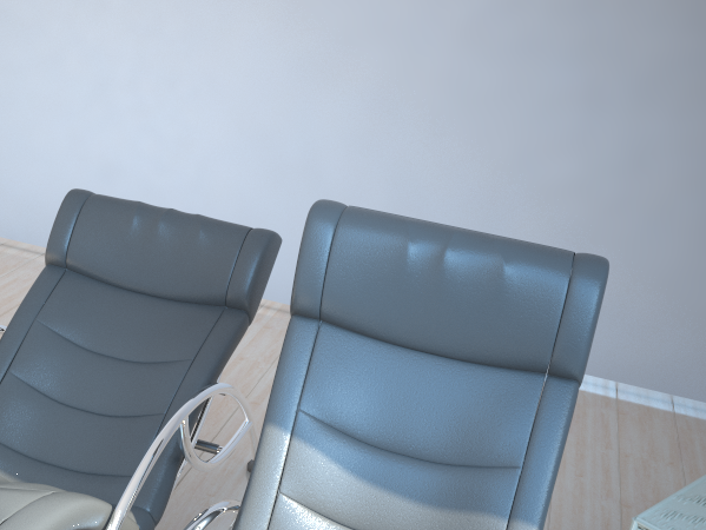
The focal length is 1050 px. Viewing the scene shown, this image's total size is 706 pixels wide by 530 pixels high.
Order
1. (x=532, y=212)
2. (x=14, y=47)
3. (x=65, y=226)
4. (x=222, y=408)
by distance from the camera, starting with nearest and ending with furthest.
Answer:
1. (x=65, y=226)
2. (x=222, y=408)
3. (x=532, y=212)
4. (x=14, y=47)

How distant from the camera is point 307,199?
5.09 meters

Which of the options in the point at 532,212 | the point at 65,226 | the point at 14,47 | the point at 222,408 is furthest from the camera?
the point at 14,47

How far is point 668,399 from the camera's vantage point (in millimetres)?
4988

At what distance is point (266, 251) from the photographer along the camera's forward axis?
10.8 ft

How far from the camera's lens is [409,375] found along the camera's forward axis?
257cm

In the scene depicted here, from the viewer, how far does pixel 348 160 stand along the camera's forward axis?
500cm

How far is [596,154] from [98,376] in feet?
8.51

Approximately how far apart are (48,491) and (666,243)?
3312mm

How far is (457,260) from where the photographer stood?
253 cm

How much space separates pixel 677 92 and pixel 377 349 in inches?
101

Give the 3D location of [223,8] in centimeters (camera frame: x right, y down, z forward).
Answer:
(-62, -122, 491)

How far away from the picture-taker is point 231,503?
2.52m

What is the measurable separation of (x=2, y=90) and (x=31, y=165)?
1.37ft

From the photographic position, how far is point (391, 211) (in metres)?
5.02

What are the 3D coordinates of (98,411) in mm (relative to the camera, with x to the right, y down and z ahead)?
(-751, 434, 3047)

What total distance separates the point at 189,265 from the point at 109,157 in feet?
7.08

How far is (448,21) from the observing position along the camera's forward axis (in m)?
4.71

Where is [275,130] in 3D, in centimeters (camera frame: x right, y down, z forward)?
(-38, -65, 503)

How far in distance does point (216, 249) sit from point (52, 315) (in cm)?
56

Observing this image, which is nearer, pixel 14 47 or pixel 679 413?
pixel 679 413

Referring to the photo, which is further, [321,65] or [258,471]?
[321,65]

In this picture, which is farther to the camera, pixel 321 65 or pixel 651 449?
pixel 321 65
